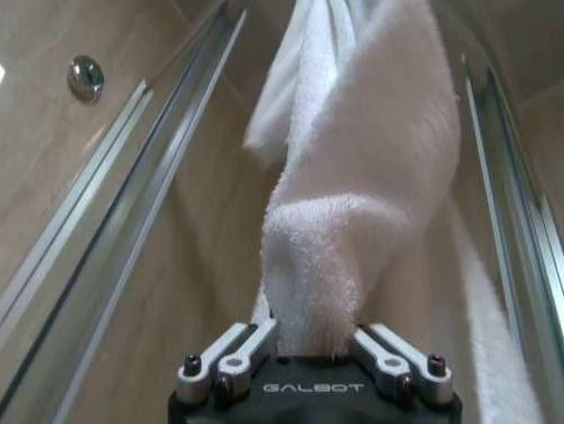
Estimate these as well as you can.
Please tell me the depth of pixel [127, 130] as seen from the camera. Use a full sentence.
The distance between the lens and pixel [127, 130] is 99.2 cm.
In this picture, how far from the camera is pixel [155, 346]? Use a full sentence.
Seen from the camera, pixel [155, 346] lies at a depth of 94.9 cm.
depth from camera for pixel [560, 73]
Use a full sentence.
The depth of pixel [560, 73] is 113.2 cm.
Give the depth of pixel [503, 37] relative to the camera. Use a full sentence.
Seen from the camera, pixel [503, 37] lies at a depth of 112.0 cm.
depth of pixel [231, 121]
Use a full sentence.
Pixel [231, 121] lies at roughly 139.2 cm from the camera.
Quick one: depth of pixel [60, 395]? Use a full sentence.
Looking through the camera, pixel [60, 395] is about 38.4 cm away.
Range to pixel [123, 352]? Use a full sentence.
Pixel [123, 352] is at a depth of 88.2 cm.
